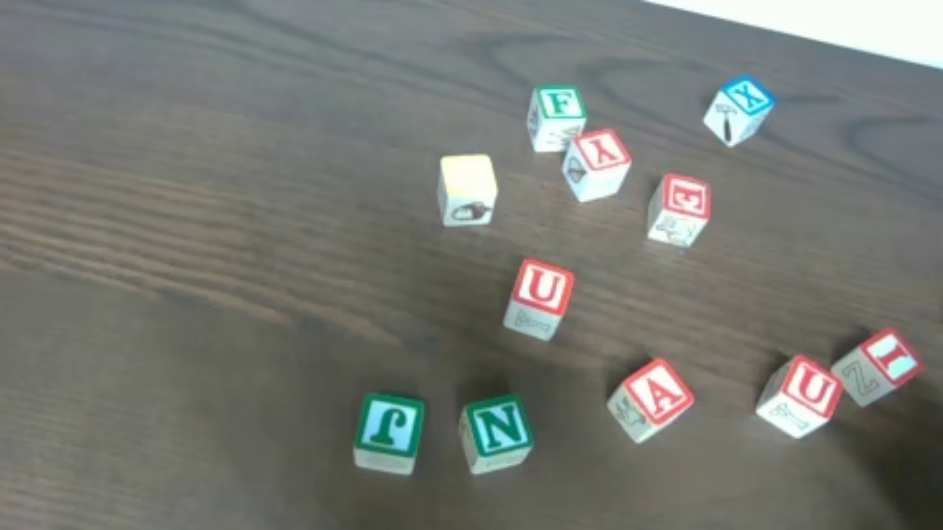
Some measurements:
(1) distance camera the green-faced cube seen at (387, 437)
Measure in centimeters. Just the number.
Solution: 32.6
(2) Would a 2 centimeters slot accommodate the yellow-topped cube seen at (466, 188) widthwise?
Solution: No
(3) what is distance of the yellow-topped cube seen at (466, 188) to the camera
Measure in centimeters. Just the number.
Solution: 40.0
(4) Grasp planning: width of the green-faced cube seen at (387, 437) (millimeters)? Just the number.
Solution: 30
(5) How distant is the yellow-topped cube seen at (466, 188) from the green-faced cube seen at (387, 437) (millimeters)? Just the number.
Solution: 161
